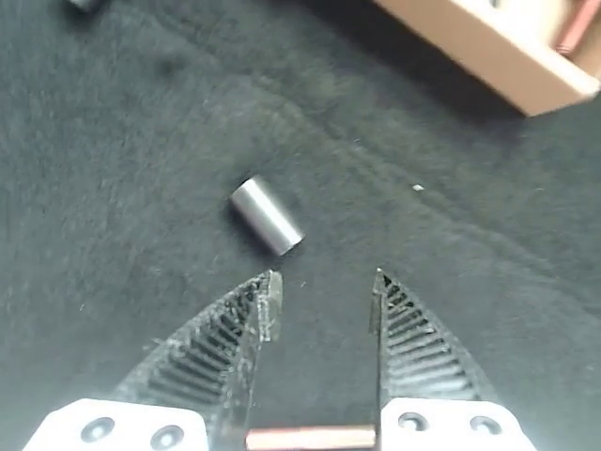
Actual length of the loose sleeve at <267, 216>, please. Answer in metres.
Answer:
about 0.036 m
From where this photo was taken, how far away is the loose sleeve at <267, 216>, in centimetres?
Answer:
about 19.1 cm
